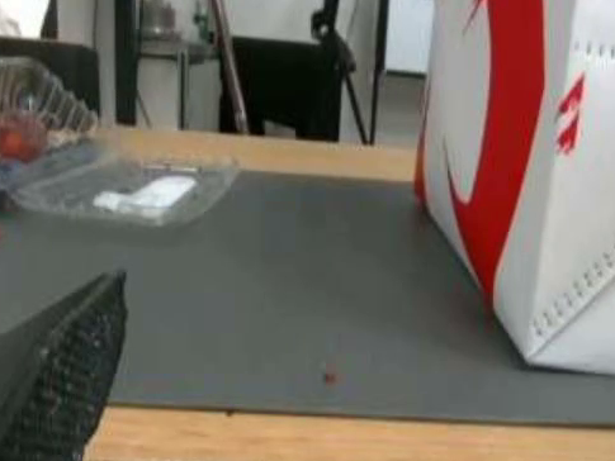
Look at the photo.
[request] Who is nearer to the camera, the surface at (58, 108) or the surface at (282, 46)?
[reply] the surface at (58, 108)
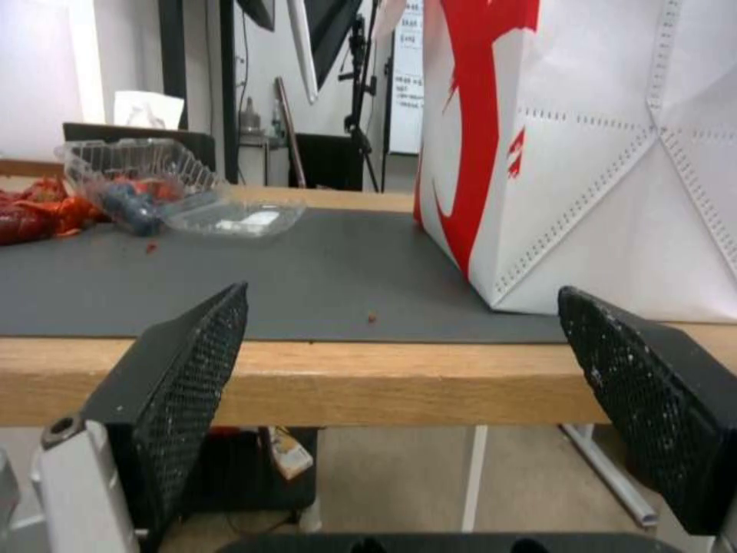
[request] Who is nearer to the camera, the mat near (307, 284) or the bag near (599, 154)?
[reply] the bag
